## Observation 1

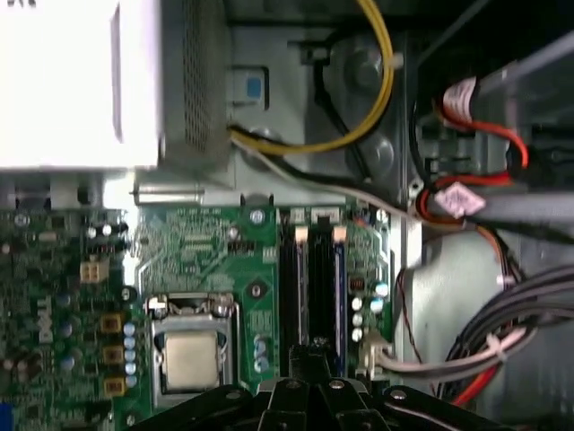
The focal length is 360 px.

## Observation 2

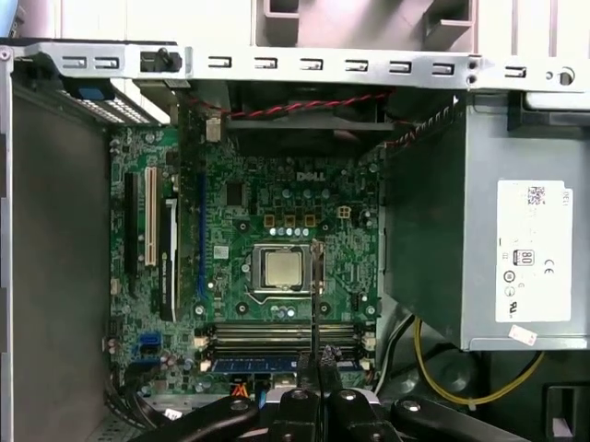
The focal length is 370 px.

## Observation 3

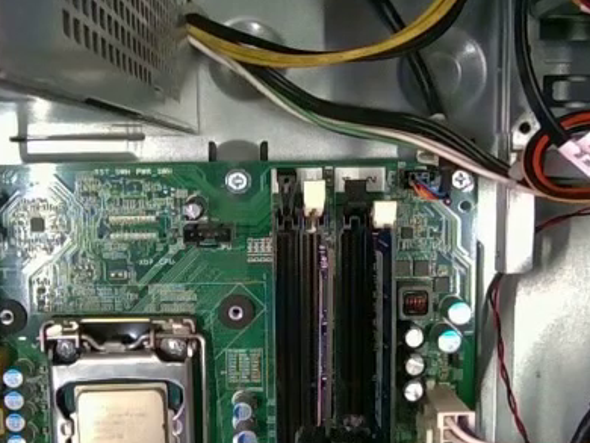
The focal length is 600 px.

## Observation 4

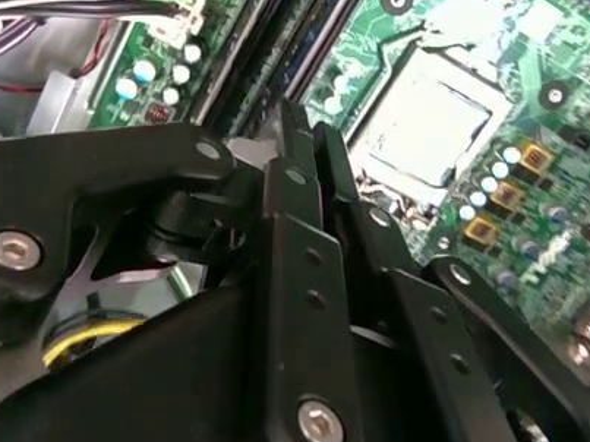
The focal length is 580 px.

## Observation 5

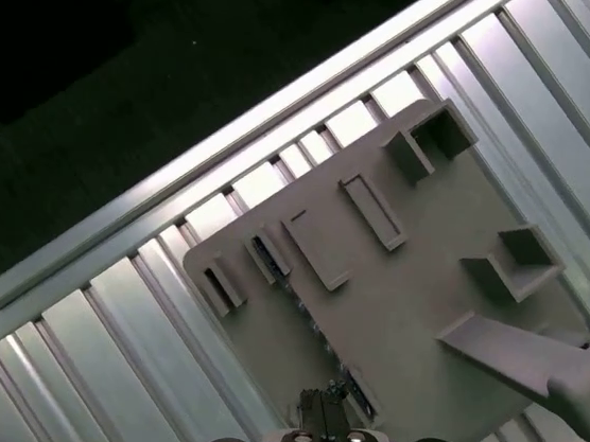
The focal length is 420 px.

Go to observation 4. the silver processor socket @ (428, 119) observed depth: 22.6 centimeters
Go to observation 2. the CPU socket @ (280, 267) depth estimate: 33.1 centimeters
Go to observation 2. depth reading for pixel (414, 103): 21.6 centimeters
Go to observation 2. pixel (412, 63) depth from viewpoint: 18.0 centimeters
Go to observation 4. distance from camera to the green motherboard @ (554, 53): 22.3 centimeters
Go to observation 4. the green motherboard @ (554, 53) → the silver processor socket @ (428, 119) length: 5.4 centimeters
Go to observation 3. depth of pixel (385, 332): 18.4 centimeters
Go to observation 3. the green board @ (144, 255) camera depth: 19.6 centimeters
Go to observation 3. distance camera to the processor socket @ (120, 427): 19.6 centimeters
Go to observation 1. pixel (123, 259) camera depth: 20.4 centimeters
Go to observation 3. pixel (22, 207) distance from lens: 19.3 centimeters
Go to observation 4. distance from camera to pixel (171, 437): 6.4 centimeters
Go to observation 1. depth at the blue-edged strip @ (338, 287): 19.3 centimeters
